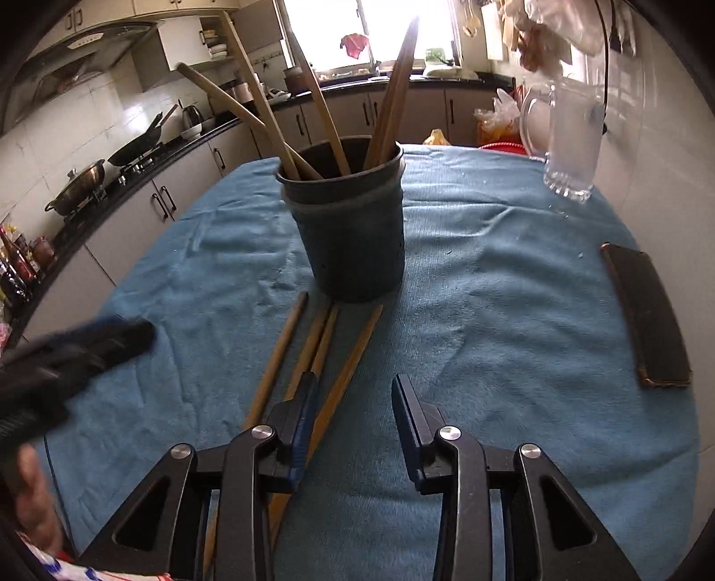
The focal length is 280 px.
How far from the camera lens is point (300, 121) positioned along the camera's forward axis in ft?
4.031

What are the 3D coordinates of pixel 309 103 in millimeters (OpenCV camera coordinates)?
(-225, -1079, 1133)

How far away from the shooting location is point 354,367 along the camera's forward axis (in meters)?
0.173

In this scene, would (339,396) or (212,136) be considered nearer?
(339,396)

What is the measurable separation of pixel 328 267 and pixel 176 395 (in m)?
0.158

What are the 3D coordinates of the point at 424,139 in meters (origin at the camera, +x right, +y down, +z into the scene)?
(0.360, -0.856, 1.160)

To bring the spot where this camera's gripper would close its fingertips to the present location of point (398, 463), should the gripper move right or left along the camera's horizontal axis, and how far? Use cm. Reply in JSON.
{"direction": "right", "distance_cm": 2.4}

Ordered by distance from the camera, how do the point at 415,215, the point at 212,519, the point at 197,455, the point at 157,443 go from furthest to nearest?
the point at 415,215 > the point at 157,443 > the point at 212,519 > the point at 197,455

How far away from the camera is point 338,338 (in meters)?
0.192

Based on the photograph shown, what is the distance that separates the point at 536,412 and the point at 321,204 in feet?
0.577

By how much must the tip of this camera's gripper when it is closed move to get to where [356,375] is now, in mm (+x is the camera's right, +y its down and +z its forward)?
(1, 5, 41)

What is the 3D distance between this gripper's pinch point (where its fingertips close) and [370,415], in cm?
3.5

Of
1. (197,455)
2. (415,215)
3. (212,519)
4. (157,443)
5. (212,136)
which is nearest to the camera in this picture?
(197,455)

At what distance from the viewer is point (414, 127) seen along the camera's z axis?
44.23 inches

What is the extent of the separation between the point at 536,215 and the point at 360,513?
321 millimetres

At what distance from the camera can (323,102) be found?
0.164 metres

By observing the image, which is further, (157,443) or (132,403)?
(132,403)

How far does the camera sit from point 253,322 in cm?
21.4

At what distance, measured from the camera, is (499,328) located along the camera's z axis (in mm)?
171

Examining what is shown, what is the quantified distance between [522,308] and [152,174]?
126.7 centimetres

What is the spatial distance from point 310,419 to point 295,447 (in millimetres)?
20

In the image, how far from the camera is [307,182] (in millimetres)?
135

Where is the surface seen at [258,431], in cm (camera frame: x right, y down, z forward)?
(-3.0, 3.9, 7.8)

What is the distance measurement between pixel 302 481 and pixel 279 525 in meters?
0.032

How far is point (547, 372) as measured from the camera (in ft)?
0.469

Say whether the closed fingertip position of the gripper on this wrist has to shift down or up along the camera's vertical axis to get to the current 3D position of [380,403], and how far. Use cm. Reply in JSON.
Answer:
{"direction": "down", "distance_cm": 2.0}

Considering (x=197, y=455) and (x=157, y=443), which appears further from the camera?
(x=157, y=443)
